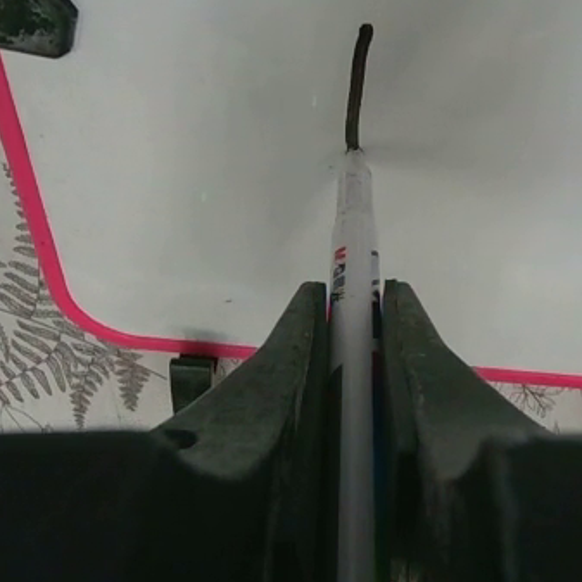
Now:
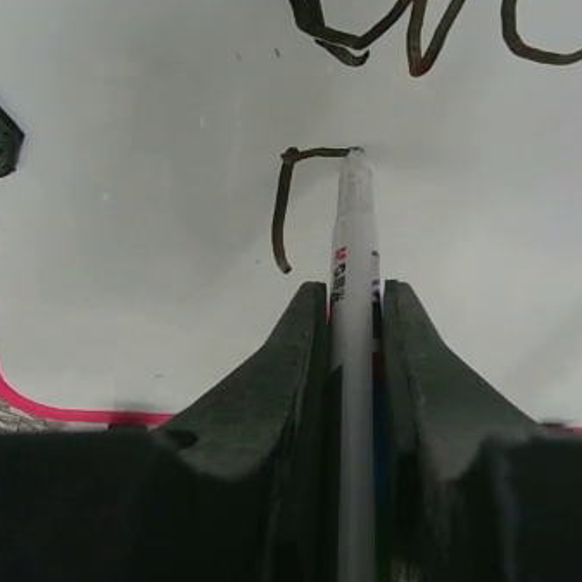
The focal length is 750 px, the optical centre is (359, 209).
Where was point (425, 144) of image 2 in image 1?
[520, 19]
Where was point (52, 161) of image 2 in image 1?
[110, 44]
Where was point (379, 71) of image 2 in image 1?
out of view
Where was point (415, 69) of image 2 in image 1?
out of view
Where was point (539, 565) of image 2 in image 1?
on the gripper
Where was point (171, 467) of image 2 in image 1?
on the gripper
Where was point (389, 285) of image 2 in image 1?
on the gripper
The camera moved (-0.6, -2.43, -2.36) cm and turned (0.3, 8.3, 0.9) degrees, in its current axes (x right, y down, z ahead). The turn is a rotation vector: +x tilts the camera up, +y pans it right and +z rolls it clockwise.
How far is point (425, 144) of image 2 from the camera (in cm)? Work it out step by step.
Match in image 1: (520, 19)
Lens distortion: small
With the camera's turn undone = (520, 19) rotated by (-0.3, -8.3, -0.9) degrees = (406, 25)
Shift in y = 25 - 144 = -119 px
Pixels from centre = 25 - 209 = -184 px
Depth = (focal length * move down - pixels from centre * move ahead) / shift = (750 * (-2.43) - (-184) * (-2.36)) / (-119) = (-1822.5 - 434.24) / (-119) = -2256.74 / (-119) = 19.0 cm
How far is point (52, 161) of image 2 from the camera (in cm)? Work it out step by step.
Match in image 1: (110, 44)
Lens distortion: small
With the camera's turn undone = (110, 44) rotated by (-0.3, -8.3, -0.9) degrees = (-20, 43)
Shift in y = 43 - 161 = -118 px
Pixels from centre = 43 - 209 = -166 px
Depth = (focal length * move down - pixels from centre * move ahead) / shift = (750 * (-2.43) - (-166) * (-2.36)) / (-118) = (-1822.5 - 391.76) / (-118) = -2214.26 / (-118) = 18.8 cm
